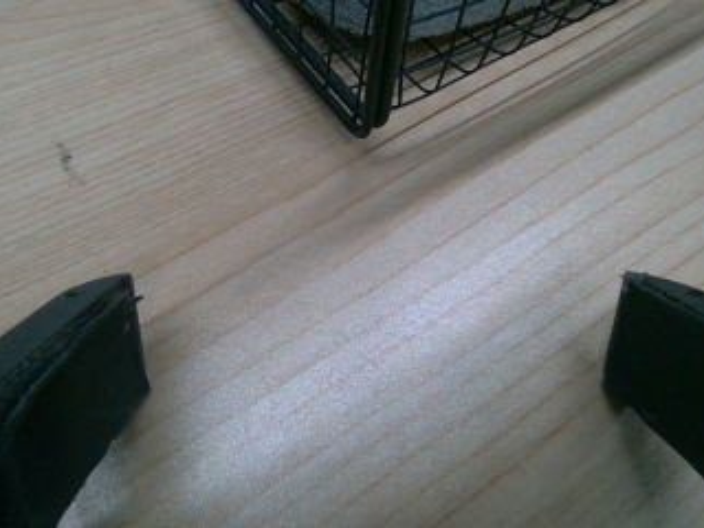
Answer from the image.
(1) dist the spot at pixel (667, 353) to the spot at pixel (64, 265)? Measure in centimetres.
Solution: 11.8 centimetres
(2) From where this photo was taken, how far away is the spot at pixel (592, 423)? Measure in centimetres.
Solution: 9.5 centimetres
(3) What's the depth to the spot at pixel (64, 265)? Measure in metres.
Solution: 0.104 metres
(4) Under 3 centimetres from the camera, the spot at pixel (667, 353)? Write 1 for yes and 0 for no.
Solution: 0
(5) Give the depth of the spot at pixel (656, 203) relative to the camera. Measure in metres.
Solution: 0.119 metres
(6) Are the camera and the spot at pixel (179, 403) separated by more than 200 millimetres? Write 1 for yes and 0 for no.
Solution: 0
